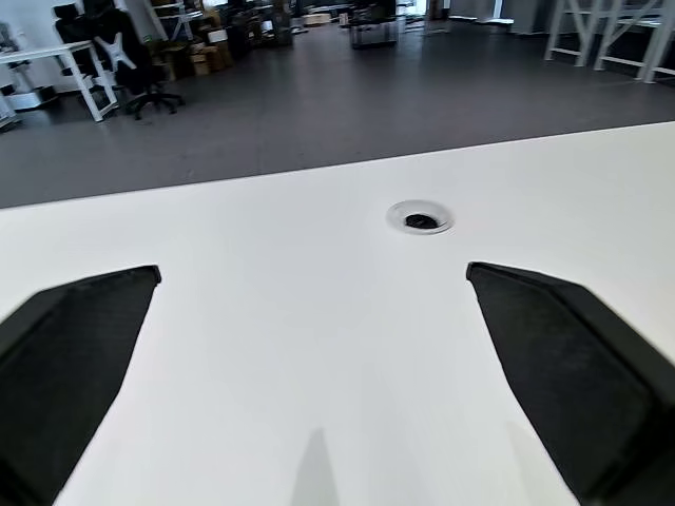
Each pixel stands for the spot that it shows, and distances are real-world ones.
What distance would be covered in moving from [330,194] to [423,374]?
247mm

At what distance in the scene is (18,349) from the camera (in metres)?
0.053

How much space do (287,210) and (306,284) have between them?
0.126 meters

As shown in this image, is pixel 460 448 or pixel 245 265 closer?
pixel 460 448

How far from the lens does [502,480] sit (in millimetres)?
145

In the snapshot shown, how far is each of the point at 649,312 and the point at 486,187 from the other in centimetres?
19.6

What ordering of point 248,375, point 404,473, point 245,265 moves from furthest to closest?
1. point 245,265
2. point 248,375
3. point 404,473

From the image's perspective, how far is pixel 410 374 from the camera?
18.9 cm

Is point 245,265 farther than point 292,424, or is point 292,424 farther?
point 245,265

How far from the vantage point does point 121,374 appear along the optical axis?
0.081 meters

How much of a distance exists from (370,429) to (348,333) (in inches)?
2.55

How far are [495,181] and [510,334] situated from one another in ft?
1.112

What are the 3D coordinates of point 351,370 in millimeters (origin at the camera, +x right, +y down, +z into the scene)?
(9, 64, 195)

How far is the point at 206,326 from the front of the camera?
0.767 feet

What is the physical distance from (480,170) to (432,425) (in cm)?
32.6

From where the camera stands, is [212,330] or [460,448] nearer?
[460,448]

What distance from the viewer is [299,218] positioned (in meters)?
0.340

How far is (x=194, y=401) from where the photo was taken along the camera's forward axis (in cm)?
18.9

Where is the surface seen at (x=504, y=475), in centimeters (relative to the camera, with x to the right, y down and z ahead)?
(7.7, 9.6, 14.6)

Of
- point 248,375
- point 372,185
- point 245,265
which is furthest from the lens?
point 372,185

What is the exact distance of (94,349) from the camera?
0.072m

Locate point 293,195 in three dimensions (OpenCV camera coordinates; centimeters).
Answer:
(-5.2, -8.6, 38.1)

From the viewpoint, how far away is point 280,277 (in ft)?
0.882
